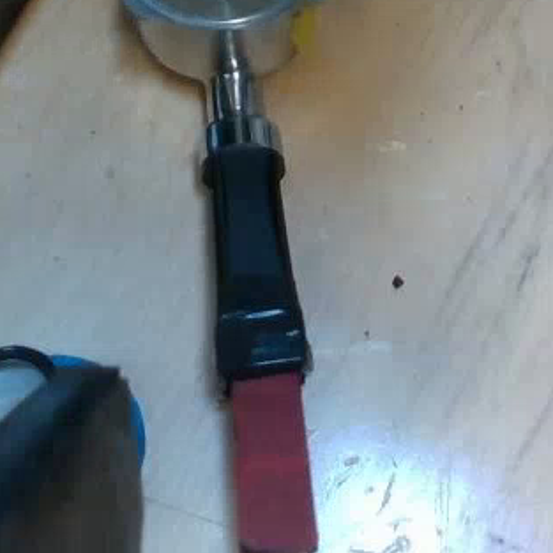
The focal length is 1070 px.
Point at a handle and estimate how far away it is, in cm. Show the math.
Pixel: (260, 331)
Endpoints: (216, 268), (288, 258)
Apparent size = √((288 - 216)² + (268 - 258)²) = 73 px
True size ≈ 2.1 cm
Depth = focal length × true size / apparent size = 1070 × 2.1 / 73 = 30.8 cm
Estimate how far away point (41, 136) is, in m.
0.344
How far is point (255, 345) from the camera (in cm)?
29.8
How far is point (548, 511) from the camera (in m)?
0.314
